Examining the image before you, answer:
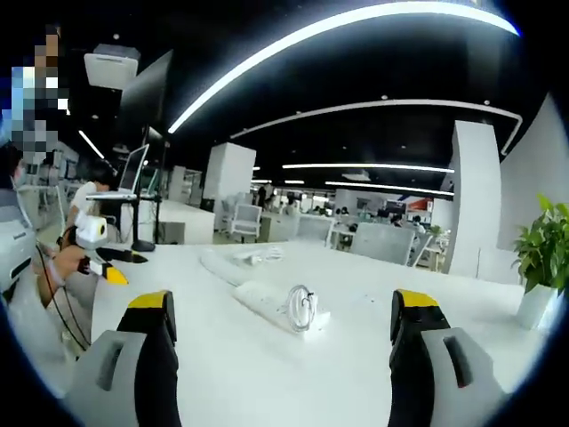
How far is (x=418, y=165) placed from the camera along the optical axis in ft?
10.63

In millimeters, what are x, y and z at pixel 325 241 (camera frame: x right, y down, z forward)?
(465, 330, 2039)

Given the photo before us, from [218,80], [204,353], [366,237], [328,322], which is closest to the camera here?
[204,353]

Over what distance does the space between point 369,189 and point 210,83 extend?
13.859 ft

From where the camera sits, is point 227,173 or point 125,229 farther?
point 227,173

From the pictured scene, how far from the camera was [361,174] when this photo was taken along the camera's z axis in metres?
4.18

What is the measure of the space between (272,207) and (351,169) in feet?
7.09

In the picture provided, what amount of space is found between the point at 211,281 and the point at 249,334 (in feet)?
0.74

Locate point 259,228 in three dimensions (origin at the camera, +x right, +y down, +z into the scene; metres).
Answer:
(-0.425, 0.277, 3.172)

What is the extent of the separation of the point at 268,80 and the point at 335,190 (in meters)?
3.28

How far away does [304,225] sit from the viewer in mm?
2046

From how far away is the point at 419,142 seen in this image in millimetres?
2669

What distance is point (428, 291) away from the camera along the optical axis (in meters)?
0.49

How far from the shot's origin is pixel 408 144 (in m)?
2.88

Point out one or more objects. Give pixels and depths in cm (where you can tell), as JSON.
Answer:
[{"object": "white desk", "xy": [356, 374]}, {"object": "stand", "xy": [137, 222], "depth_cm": 79.6}, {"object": "small white charger", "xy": [254, 255], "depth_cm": 65.2}, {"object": "white power strip", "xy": [266, 297], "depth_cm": 36.1}]

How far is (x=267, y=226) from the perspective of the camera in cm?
336.5

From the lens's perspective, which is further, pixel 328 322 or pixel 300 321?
pixel 328 322

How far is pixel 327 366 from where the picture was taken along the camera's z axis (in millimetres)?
202
